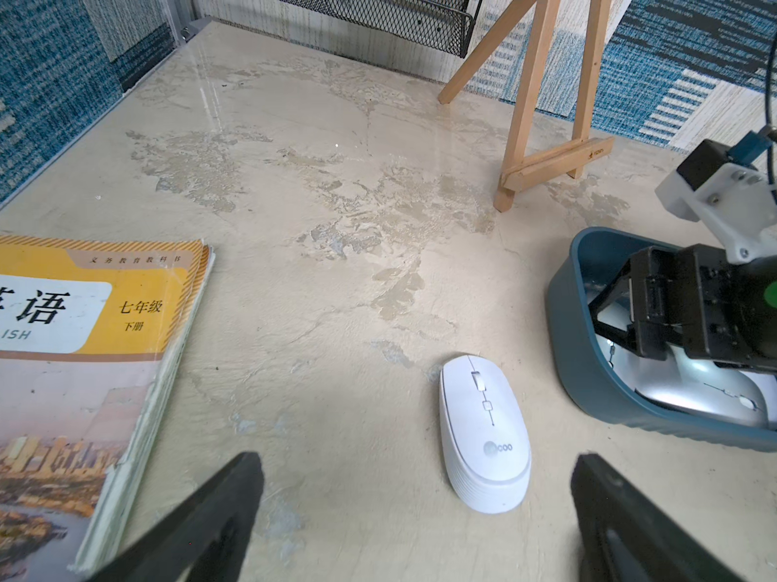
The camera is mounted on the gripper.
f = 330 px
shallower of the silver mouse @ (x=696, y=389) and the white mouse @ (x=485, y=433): the white mouse
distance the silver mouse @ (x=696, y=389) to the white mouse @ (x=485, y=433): 196 mm
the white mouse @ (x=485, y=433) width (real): 59 mm
